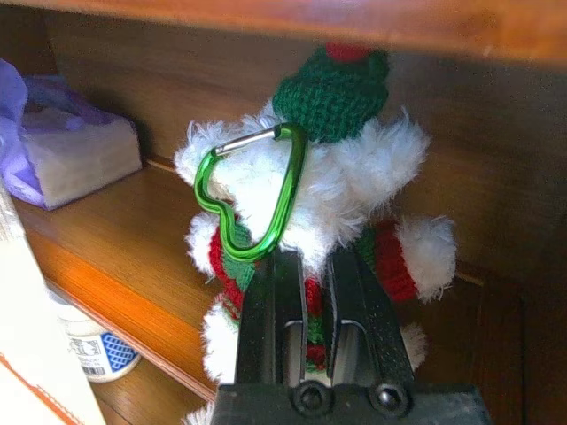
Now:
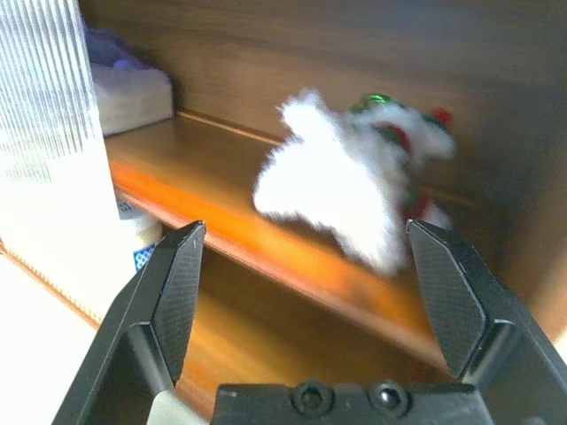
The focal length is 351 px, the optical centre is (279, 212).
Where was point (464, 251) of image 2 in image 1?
on the gripper
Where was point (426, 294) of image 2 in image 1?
on the gripper
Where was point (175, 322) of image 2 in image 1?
on the gripper
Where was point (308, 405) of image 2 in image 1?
on the gripper
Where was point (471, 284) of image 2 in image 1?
on the gripper
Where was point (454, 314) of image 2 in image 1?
on the gripper
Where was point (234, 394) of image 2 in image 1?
on the gripper
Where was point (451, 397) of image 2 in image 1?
on the gripper
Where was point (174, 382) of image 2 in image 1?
on the gripper
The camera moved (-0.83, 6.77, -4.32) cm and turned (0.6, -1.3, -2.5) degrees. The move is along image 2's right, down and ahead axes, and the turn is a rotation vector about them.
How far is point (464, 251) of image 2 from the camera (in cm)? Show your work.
Same point in image 1: it moves with the camera, so can't triangulate
Depth ≈ 8.6 cm
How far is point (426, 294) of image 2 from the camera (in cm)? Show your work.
Same point in image 1: it moves with the camera, so can't triangulate
Depth ≈ 10.0 cm
